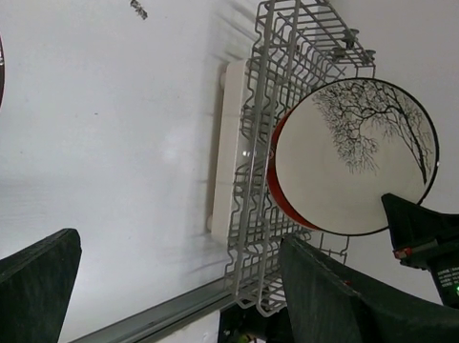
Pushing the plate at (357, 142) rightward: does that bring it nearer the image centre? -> no
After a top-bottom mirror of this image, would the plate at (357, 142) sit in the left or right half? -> right
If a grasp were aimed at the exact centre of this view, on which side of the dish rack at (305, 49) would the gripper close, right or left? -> left
